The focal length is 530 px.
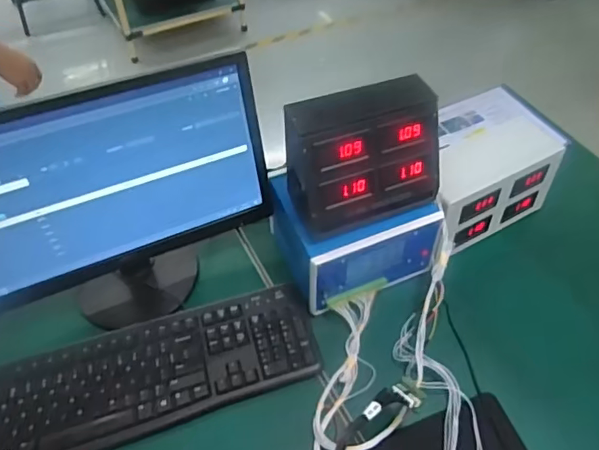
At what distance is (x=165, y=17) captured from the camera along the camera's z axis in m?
2.431

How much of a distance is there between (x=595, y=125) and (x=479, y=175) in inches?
61.07

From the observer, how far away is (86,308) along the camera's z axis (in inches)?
32.20

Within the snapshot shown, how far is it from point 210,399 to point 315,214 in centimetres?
27.9

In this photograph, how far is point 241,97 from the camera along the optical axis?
0.684 meters

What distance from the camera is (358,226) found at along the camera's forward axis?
0.714 metres

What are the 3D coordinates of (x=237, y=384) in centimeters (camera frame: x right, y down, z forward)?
(-8.1, 21.1, 72.6)

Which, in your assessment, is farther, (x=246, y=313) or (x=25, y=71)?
(x=25, y=71)

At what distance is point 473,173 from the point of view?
85.5 cm

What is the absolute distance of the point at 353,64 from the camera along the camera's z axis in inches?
102.05

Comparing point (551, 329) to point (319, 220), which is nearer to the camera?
point (319, 220)

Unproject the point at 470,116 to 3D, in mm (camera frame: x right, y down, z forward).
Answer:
(361, -229, 1072)

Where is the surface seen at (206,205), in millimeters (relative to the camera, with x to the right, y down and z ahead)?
(-132, -29, 776)

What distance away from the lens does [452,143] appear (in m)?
1.018

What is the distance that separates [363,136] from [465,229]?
0.899 ft

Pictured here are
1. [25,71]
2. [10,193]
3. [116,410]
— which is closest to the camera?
[10,193]

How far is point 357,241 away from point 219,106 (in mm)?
257

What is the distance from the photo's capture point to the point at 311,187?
0.649 m

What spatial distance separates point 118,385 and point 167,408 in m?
0.076

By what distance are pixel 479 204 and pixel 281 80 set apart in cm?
193.1

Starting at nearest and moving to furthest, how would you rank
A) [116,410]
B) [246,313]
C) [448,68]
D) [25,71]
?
[116,410], [246,313], [25,71], [448,68]

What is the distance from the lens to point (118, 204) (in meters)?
0.720

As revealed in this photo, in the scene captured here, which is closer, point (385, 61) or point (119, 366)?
point (119, 366)
